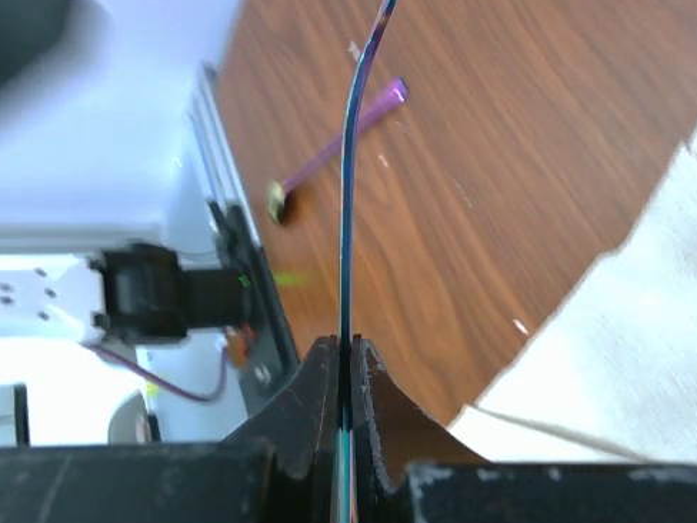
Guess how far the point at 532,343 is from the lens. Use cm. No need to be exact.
25 cm from the camera.
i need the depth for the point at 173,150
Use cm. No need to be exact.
It's roughly 77 cm from the lens.
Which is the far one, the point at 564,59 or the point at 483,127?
That's the point at 483,127.
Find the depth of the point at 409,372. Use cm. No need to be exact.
About 35 cm from the camera.
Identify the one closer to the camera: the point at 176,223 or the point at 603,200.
The point at 603,200 is closest.
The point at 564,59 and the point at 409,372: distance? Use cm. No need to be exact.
approx 20 cm
